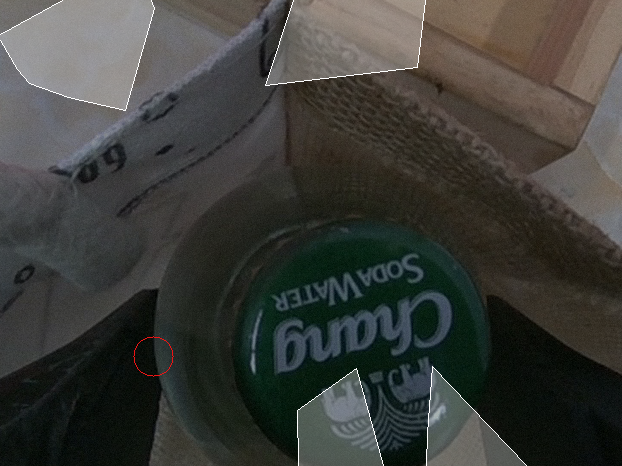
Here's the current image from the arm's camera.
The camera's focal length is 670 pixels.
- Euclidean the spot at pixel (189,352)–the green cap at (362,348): 3.7 cm
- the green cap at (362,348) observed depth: 8.8 cm
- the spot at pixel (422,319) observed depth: 9.0 cm
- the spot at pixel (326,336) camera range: 8.7 cm
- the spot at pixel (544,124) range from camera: 19.2 cm
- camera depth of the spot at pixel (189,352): 11.3 cm
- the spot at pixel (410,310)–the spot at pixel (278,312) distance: 1.8 cm
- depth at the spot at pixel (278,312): 8.7 cm
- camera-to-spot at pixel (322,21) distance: 19.4 cm
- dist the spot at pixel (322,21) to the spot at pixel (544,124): 7.1 cm
